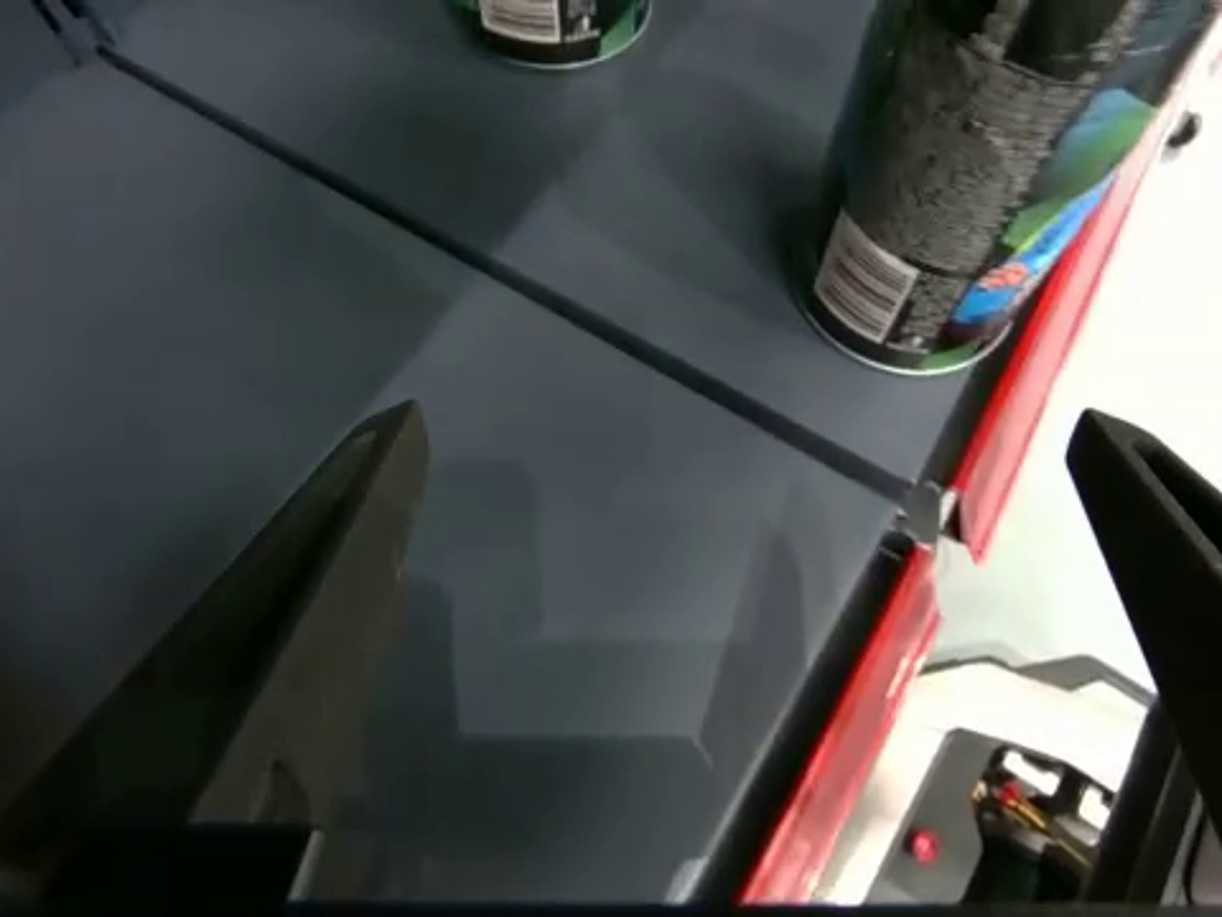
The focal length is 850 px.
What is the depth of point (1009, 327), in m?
0.251
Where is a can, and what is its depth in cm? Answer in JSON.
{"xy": [1006, 98], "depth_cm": 15.3}
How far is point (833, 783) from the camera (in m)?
0.207
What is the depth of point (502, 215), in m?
0.254
